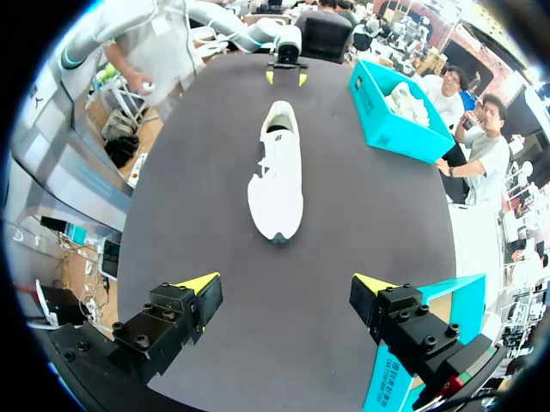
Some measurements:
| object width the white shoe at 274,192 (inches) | 3.3 |
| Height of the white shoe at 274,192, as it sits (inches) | 4.0 |
